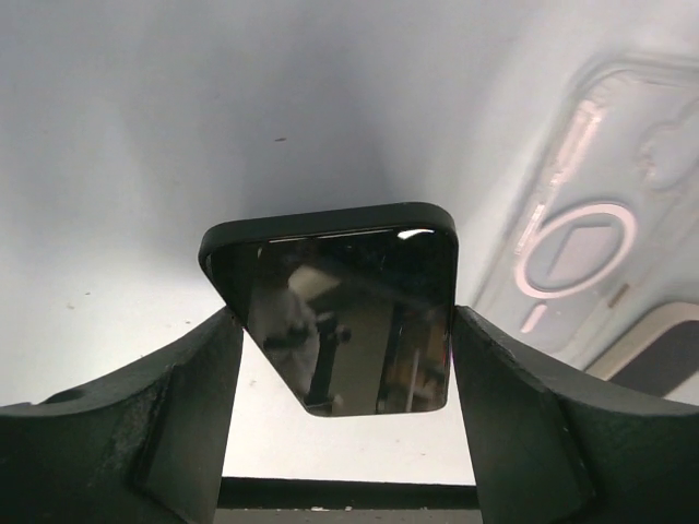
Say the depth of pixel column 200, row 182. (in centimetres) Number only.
13.2
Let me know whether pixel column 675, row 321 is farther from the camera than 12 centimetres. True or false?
true
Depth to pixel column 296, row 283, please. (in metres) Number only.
0.136
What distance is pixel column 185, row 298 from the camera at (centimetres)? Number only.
16.1
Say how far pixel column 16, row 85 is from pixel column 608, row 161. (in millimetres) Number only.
190
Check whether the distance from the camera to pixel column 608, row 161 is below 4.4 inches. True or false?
false
